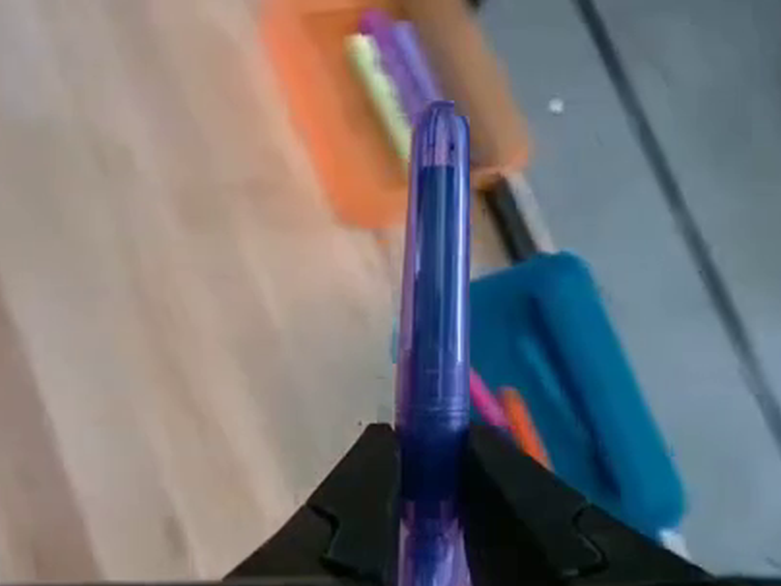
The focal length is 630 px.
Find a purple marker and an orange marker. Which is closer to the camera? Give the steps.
Purple marker: at (432, 378), depth ~ 10.0 cm
Orange marker: at (509, 397), depth ~ 42.7 cm
Depths: 10.0 < 42.7
Closer to the camera: purple marker
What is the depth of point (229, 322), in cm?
38.2
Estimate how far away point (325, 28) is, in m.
0.460
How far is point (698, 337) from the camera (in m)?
1.670
